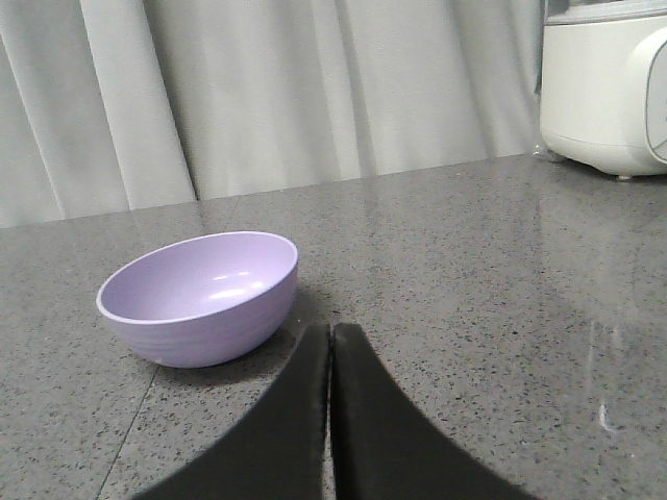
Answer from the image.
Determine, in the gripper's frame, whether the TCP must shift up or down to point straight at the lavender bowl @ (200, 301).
Down

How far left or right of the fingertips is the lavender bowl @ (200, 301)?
Left 0.099 m

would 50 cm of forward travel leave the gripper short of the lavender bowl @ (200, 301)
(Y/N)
N

